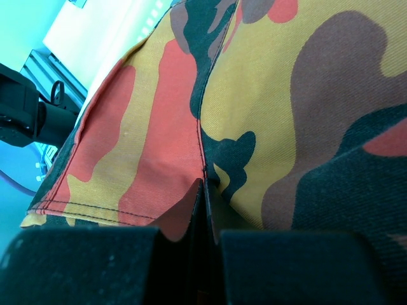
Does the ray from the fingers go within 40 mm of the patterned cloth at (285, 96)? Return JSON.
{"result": false}

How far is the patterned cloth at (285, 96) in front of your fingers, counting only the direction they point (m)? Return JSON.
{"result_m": 0.007}

